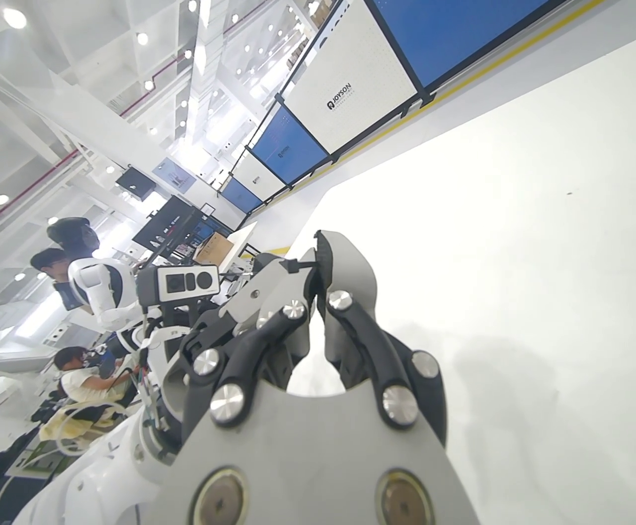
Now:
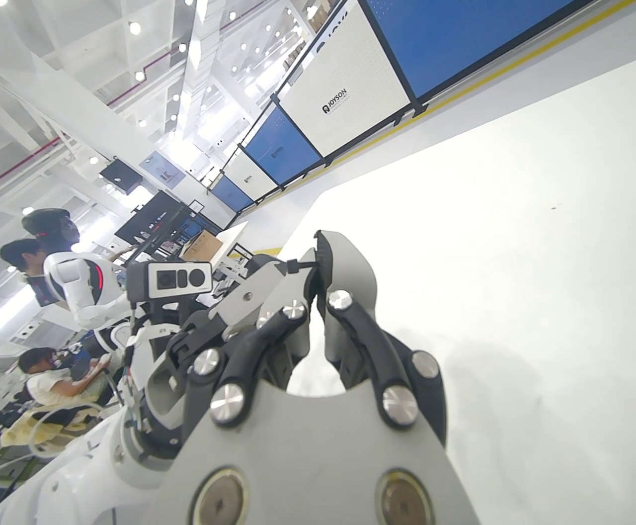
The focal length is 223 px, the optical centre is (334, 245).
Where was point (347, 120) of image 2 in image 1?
[352, 115]
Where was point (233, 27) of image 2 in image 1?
[236, 29]
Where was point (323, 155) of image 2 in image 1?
[329, 152]
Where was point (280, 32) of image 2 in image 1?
[283, 31]
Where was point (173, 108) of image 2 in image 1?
[182, 114]
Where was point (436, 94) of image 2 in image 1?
[443, 82]
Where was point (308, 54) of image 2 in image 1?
[311, 50]
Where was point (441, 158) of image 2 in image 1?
[448, 148]
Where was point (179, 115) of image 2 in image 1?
[187, 120]
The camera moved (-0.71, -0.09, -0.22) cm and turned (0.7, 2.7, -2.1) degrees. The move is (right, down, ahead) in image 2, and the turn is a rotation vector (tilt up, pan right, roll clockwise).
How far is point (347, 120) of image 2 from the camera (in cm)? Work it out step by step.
Match in image 1: (352, 115)
Lens distortion: small
Without the rotation = (352, 115) rotated by (-0.7, -2.7, 2.1) degrees = (346, 120)
Parallax in x = 346 − 347 = -1 px, too small to triangulate
Depth by eye ≈ 246.1 cm
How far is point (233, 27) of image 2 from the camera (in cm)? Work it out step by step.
Match in image 1: (236, 29)
Lens distortion: small
Without the rotation = (236, 29) rotated by (-0.7, -2.7, 2.1) degrees = (233, 26)
Parallax in y = 26 − 27 = -1 px, too small to triangulate
Depth by eye ≈ 409.3 cm
